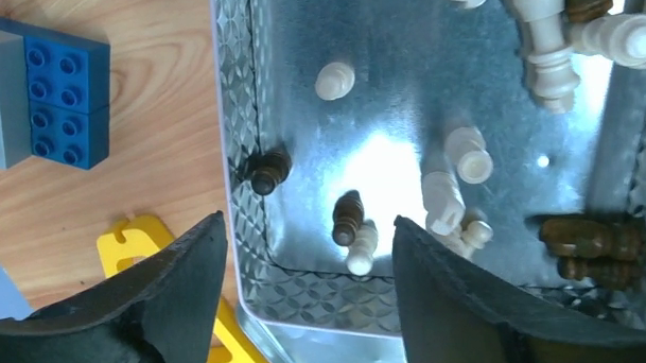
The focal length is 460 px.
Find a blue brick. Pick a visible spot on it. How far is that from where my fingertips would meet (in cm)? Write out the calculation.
Where the fingertips would meet: pixel (309, 222), depth ≈ 14.9 cm
Blue brick: pixel (66, 58), depth ≈ 21.5 cm
Forward = object depth - fingertip depth = 21.5 - 14.9 = 6.6 cm
Right of the fingertips ≈ -11.5 cm
Down from the fingertips ≈ -6.9 cm
Straight-line distance = √(forward² + right² + down²) = √(6.6² + (-11.5)² + (-6.9)²) = 14.9 cm
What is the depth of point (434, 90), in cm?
20.6
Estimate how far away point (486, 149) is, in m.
0.211
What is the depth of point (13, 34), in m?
0.214
